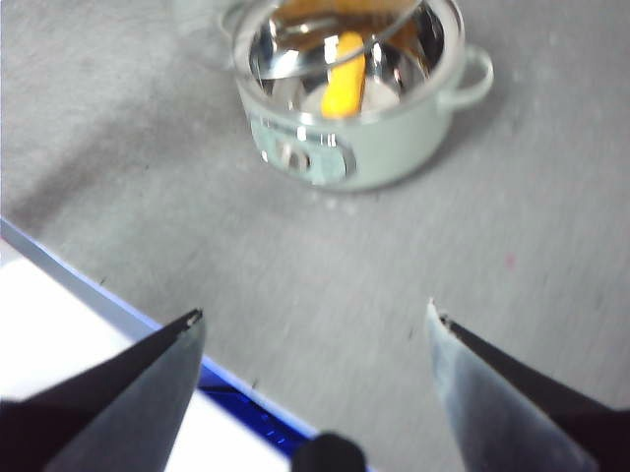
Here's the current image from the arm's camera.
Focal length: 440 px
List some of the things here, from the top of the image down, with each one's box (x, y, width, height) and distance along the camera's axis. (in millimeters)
1. light green electric pot: [219, 0, 274, 191]; 502 mm
2. yellow object: [321, 31, 44, 87]; 488 mm

